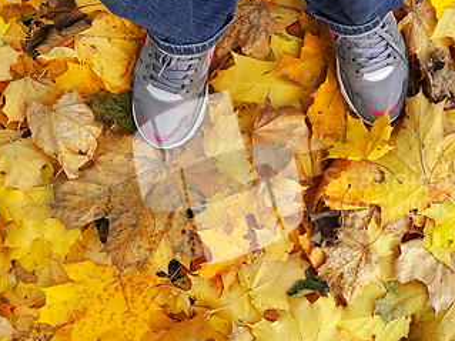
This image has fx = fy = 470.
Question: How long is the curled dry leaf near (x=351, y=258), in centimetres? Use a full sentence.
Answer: The estimated length of the curled dry leaf near (x=351, y=258) is 12.5 centimetres.

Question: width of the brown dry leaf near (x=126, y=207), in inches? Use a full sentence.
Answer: The real width of the brown dry leaf near (x=126, y=207) is roughly 7.5 inches.

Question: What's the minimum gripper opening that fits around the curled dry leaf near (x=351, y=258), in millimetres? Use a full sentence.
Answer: A grasp on the curled dry leaf near (x=351, y=258) requires a jaw opening of about 75 millimetres.

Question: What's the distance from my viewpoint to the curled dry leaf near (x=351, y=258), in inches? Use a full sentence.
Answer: The curled dry leaf near (x=351, y=258) appears at a camera distance of 26.0 inches.

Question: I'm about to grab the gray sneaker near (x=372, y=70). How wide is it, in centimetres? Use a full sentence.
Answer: The estimated width of the gray sneaker near (x=372, y=70) is 10.0 centimetres.

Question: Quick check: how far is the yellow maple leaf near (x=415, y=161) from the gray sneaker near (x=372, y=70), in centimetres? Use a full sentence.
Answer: Between the yellow maple leaf near (x=415, y=161) and the gray sneaker near (x=372, y=70), the distance is 13.6 centimetres.

